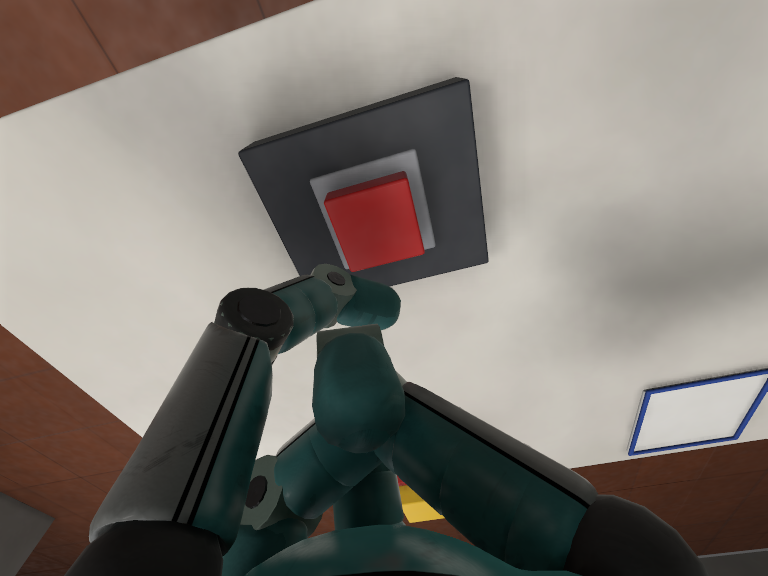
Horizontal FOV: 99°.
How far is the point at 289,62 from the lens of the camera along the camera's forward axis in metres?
0.200

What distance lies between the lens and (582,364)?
36.1 centimetres

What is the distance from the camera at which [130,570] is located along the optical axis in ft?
0.129

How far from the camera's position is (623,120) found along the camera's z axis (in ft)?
0.731

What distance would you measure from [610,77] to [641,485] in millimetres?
2839

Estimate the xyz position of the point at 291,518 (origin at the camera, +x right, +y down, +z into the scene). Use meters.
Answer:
(-0.021, 0.052, 0.074)

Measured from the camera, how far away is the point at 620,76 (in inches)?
8.19

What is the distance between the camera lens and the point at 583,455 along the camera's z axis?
472 millimetres

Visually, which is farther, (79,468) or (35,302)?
(79,468)

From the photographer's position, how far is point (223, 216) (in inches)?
10.05

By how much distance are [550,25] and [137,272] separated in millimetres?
353

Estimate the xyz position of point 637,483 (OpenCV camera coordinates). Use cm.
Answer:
(163.9, 126.4, 211.2)

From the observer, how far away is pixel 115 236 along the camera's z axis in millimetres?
263

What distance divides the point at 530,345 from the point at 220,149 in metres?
0.331

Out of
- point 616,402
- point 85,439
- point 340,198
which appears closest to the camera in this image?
point 340,198

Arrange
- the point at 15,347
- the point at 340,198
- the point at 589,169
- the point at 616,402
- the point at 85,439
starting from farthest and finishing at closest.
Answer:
1. the point at 85,439
2. the point at 15,347
3. the point at 616,402
4. the point at 589,169
5. the point at 340,198

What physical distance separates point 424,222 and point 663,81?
176 millimetres

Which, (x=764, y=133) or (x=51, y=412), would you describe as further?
(x=51, y=412)

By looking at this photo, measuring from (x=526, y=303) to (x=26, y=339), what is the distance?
49.0cm

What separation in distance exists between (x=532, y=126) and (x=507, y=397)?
29.8 centimetres

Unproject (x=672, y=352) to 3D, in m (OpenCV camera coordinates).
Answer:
(0.312, 0.070, 0.354)

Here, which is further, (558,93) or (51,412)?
(51,412)

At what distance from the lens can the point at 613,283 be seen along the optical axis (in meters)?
0.300
